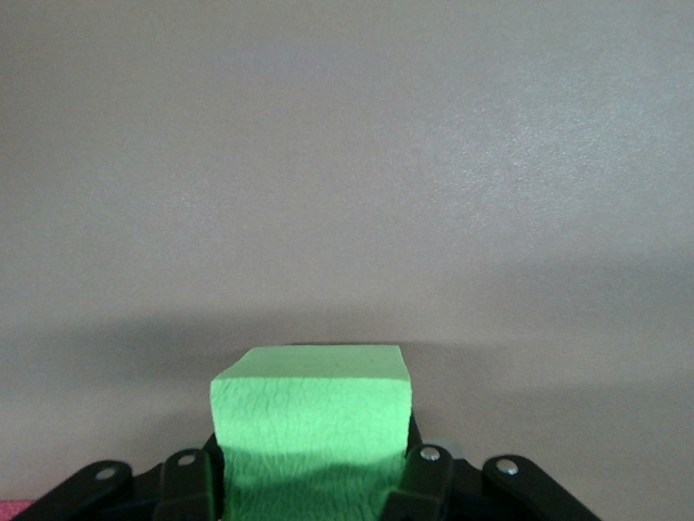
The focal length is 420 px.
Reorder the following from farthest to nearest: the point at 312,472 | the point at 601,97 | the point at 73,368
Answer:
the point at 73,368 > the point at 601,97 > the point at 312,472

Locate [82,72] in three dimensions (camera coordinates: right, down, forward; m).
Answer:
(-0.124, -0.088, 0.192)

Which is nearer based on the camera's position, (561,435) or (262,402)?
(262,402)

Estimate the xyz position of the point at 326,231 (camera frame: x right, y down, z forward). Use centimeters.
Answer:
(-1.0, -1.4, 18.7)

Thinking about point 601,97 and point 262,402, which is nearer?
point 262,402

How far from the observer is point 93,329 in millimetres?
196

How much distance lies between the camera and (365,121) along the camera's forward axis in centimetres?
18.4

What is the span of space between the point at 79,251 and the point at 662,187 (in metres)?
0.261

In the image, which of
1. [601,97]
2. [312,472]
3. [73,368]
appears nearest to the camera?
[312,472]

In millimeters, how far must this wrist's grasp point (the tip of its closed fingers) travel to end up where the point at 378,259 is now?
69

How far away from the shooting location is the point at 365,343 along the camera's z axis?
0.187 m

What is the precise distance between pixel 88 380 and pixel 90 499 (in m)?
0.121

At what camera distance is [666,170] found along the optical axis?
0.176m

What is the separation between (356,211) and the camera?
0.609 feet

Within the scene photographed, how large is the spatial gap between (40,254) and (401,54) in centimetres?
19.1

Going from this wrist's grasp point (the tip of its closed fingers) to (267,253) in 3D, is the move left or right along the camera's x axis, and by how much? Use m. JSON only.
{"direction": "left", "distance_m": 0.026}

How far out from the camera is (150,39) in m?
0.190

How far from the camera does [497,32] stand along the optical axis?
179 millimetres

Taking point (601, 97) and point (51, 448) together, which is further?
point (51, 448)

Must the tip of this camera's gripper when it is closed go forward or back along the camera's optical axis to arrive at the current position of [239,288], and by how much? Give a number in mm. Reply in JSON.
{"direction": "forward", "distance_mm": 26}

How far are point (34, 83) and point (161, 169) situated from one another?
0.242ft

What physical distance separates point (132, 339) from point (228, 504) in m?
0.108

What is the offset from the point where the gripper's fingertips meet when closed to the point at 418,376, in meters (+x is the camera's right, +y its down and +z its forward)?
(0.041, -0.009, 0.023)

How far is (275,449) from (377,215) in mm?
106

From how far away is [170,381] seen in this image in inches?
7.66

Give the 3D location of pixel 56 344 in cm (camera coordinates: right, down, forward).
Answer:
(-14.0, 3.9, 19.8)

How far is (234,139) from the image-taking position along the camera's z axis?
188 mm
